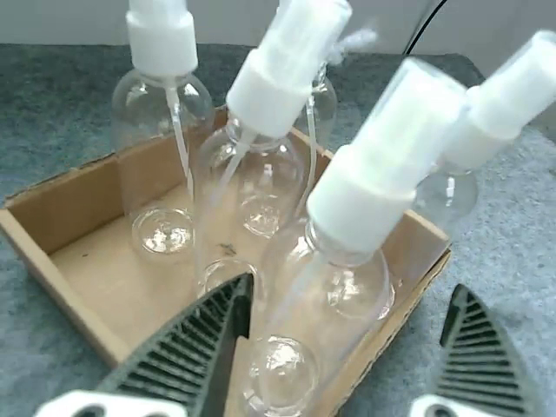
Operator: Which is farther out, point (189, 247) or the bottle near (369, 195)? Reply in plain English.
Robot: Between point (189, 247) and the bottle near (369, 195), the more distant from the lens is point (189, 247).
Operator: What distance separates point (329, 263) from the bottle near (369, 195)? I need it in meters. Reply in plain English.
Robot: The estimated distance from the bottle near (369, 195) to point (329, 263) is 0.023 meters.
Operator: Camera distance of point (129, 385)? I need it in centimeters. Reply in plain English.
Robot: Relative to the camera, point (129, 385) sits at a depth of 7.9 centimeters.
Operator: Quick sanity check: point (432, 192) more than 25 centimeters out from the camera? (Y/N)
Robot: N.
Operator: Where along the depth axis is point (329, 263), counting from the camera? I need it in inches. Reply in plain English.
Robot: In this image, the depth of point (329, 263) is roughly 4.1 inches.
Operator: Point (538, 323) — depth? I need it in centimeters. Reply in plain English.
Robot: Point (538, 323) is at a depth of 23.4 centimeters.
